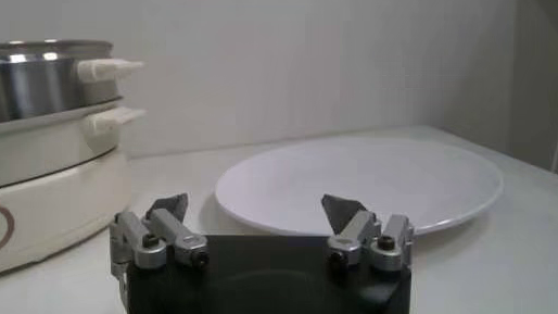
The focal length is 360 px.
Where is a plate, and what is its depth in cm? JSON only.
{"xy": [366, 183], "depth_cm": 42.7}
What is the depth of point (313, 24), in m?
0.647
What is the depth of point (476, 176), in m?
0.364
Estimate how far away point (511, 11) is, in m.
0.639
